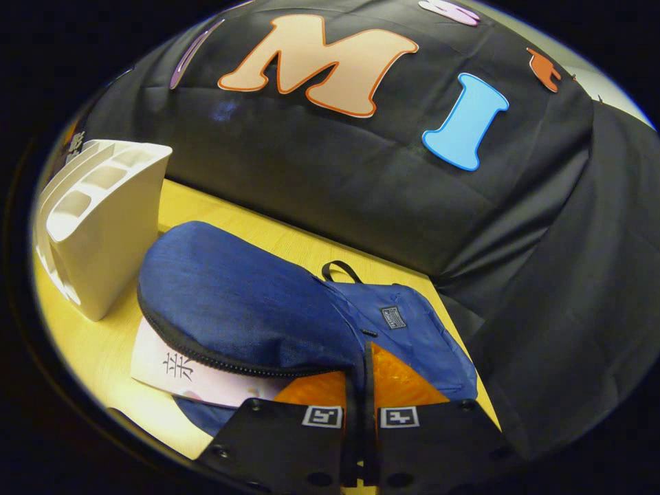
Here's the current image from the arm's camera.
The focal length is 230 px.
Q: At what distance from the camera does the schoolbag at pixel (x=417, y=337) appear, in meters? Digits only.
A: 0.248
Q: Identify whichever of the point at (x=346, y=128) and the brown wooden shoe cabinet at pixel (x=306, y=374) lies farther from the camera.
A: not in the image
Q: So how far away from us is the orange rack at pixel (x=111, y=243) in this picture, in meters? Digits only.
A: no orange rack in view
